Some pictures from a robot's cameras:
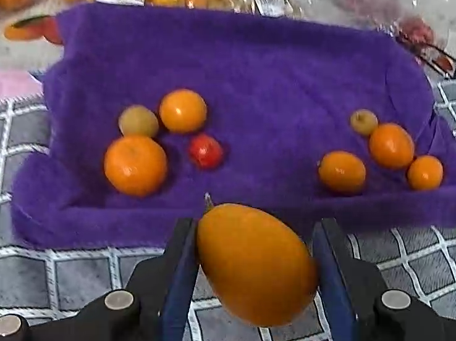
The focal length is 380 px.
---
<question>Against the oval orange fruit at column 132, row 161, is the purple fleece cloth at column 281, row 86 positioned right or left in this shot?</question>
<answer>right</answer>
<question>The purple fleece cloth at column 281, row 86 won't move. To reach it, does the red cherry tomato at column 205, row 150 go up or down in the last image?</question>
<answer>up</answer>
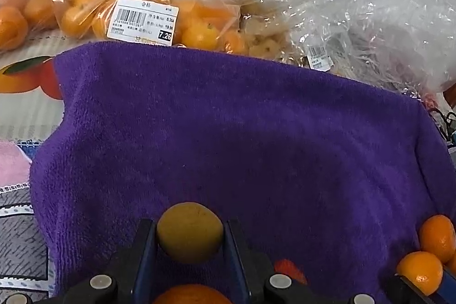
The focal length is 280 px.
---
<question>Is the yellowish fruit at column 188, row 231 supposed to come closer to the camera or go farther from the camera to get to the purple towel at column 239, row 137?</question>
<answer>farther</answer>
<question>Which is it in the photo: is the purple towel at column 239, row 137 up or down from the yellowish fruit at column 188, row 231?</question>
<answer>up</answer>
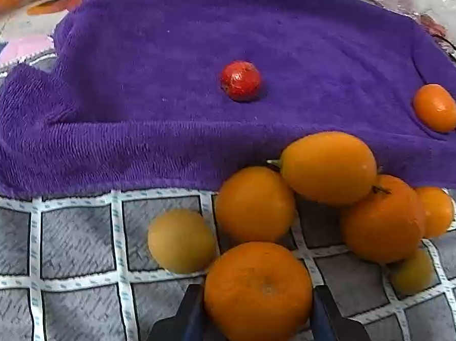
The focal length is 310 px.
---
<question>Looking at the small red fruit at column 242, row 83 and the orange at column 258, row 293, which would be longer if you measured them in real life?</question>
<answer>the orange</answer>
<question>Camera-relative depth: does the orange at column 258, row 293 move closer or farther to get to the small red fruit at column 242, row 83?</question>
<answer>farther</answer>
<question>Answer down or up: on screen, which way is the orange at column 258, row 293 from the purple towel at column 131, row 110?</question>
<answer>down</answer>
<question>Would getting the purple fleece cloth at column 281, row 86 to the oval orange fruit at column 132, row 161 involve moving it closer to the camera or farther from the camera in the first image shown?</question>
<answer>closer</answer>
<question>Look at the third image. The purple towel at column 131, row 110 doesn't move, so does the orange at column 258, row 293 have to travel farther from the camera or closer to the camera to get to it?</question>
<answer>farther</answer>
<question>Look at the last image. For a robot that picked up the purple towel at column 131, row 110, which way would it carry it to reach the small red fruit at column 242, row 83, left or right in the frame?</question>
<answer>right</answer>
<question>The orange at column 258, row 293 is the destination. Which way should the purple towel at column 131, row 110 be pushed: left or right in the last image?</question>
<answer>right</answer>
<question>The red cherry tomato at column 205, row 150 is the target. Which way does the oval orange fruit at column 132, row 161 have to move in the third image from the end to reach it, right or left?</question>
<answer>right</answer>
